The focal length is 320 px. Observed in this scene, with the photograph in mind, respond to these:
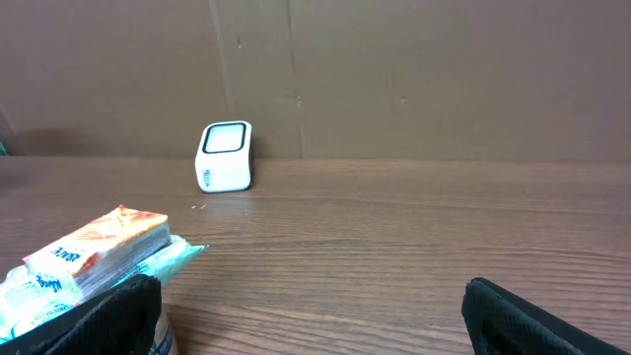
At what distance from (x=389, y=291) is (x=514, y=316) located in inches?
10.76

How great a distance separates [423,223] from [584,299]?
0.177 metres

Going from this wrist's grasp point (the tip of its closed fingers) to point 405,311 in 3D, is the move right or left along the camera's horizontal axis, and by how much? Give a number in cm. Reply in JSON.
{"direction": "right", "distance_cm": 8.9}

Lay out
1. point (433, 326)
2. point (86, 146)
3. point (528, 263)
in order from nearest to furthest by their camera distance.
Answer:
point (433, 326), point (528, 263), point (86, 146)

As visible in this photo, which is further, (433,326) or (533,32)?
(533,32)

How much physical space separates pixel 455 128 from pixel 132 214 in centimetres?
52.5

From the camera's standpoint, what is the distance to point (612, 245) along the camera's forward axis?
0.365 metres

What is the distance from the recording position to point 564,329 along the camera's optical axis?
63 mm

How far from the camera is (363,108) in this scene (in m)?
0.592

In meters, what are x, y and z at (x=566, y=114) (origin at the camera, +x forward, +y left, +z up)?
(0.524, -0.420, 0.102)

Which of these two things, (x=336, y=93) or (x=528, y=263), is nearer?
(x=528, y=263)

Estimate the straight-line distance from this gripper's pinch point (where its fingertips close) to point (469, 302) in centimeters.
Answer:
4.6

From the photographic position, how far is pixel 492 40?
0.501 m

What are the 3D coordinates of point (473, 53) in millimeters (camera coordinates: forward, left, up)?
(515, -261, 199)

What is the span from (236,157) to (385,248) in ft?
0.932

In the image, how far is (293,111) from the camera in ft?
2.044

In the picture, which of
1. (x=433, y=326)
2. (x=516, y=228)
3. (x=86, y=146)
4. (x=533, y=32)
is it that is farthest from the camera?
(x=86, y=146)

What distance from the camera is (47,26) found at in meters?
0.658

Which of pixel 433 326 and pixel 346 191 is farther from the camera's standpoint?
pixel 346 191

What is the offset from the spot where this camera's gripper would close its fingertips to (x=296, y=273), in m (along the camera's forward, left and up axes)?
(0.266, 0.018, -0.075)

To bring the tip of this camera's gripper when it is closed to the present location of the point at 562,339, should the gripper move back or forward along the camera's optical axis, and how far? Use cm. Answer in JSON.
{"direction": "back", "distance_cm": 3.6}

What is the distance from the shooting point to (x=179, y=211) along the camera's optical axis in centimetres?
50.4

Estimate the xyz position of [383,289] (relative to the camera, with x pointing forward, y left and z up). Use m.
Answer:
(0.331, -0.073, -0.117)

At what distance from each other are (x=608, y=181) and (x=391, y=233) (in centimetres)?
36.6

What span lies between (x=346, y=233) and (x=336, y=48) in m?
0.325

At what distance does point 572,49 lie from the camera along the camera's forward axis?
19.08 inches

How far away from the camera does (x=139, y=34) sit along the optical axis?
62.1 cm
